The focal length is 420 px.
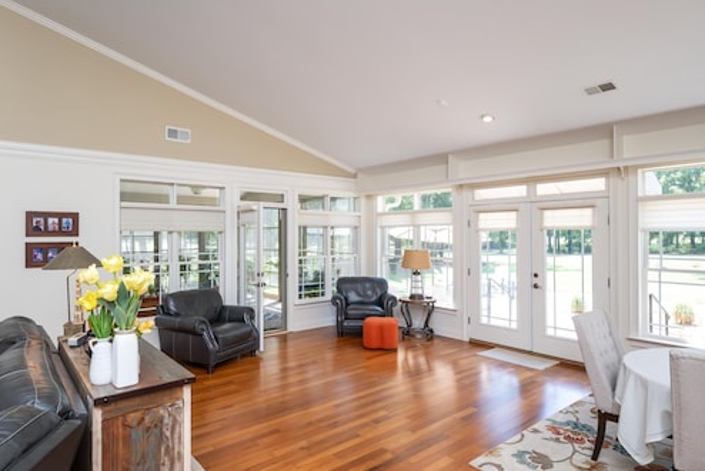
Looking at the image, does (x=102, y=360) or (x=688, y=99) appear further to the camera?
(x=688, y=99)

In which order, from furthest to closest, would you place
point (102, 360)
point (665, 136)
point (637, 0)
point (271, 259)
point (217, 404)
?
point (271, 259) → point (665, 136) → point (217, 404) → point (637, 0) → point (102, 360)

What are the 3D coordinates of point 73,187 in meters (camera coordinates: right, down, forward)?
(-3.28, -0.56, 4.75)

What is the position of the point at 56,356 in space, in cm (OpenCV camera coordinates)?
(-200, 81, 271)

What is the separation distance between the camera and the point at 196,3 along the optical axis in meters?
3.82

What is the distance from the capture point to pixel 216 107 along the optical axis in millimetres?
5941

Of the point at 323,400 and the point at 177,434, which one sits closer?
the point at 177,434

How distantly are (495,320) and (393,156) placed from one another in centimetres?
291

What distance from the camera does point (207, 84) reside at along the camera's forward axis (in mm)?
5430

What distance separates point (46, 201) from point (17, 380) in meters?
3.55

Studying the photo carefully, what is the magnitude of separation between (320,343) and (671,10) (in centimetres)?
508

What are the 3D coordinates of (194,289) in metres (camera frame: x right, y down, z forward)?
(-2.19, 0.74, 5.68)

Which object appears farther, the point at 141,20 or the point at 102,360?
the point at 141,20

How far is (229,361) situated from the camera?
514cm

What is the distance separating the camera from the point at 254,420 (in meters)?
3.47

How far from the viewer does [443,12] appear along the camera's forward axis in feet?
11.3

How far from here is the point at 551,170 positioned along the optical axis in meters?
5.32

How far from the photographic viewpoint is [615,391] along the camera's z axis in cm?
293

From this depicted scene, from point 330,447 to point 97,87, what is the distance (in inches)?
190

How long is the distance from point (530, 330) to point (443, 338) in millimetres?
1293

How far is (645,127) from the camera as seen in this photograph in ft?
15.3

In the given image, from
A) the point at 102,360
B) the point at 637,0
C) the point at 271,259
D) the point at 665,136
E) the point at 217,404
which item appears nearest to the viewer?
the point at 102,360

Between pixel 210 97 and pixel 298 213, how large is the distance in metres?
2.20
